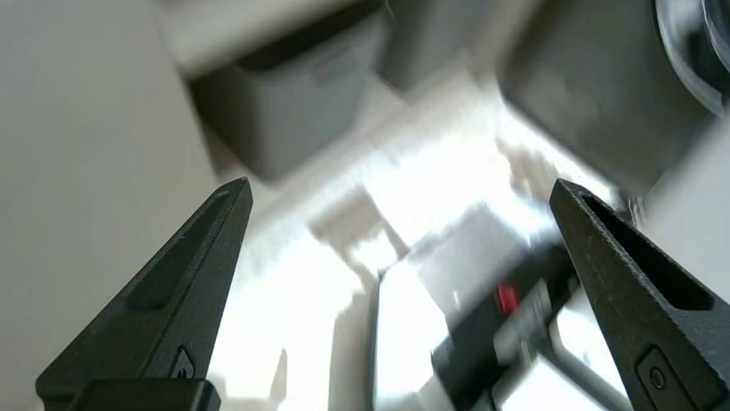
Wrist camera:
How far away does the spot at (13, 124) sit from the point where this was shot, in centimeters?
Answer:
27.5 cm.
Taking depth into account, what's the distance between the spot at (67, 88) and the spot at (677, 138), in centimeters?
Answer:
95.0 cm.
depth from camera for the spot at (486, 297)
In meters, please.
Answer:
0.520 m.
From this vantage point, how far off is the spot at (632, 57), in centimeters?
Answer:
74.6 cm.
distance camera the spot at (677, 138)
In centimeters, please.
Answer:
76.8 cm.
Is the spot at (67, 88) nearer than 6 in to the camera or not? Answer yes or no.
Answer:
No.
